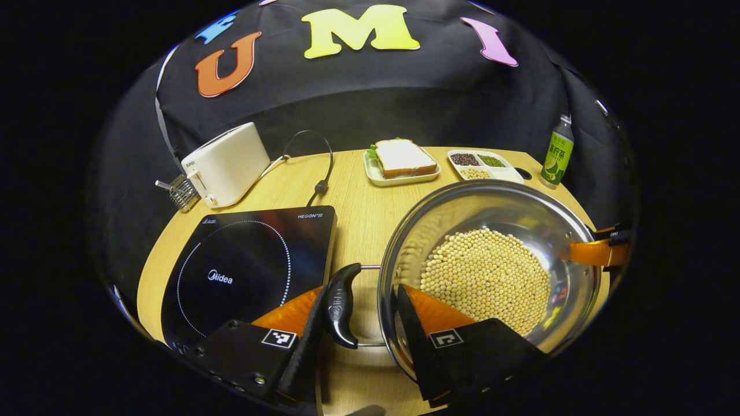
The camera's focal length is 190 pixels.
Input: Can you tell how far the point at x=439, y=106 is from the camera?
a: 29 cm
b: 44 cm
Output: b
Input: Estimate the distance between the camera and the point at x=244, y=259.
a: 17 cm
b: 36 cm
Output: a
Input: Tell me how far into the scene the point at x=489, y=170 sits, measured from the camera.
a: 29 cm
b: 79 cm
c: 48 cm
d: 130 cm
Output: a
